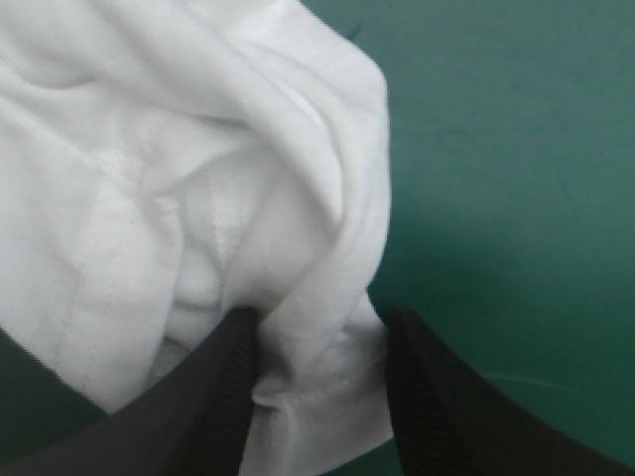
From the lens, the spot at [189, 229] is about 11.5 cm away.
A straight line from the spot at [189, 229] to the spot at [44, 63] would be 4.7 cm long.
The spot at [337, 357] appears at a camera distance of 11.8 cm.
The depth of the spot at [140, 87] is 10.7 cm.
